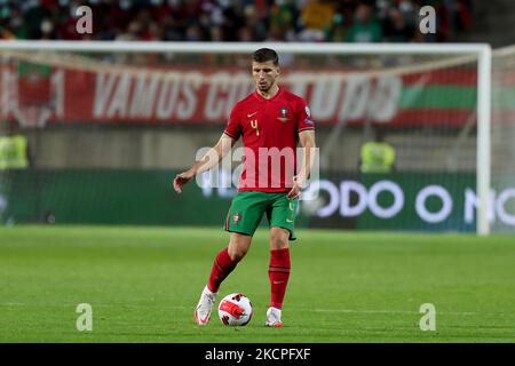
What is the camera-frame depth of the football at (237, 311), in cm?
1946.9
